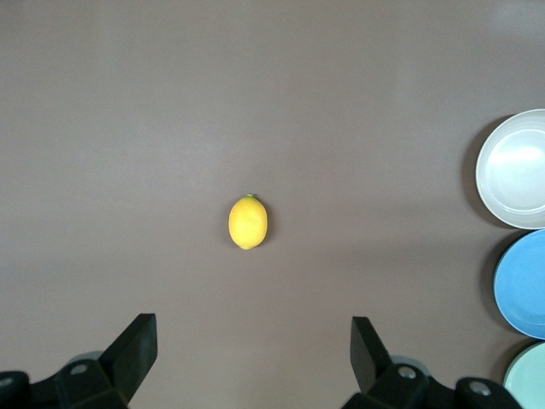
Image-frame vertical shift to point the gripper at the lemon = up
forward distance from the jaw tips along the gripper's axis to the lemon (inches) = 14.8
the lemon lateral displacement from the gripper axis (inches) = left: 1.3
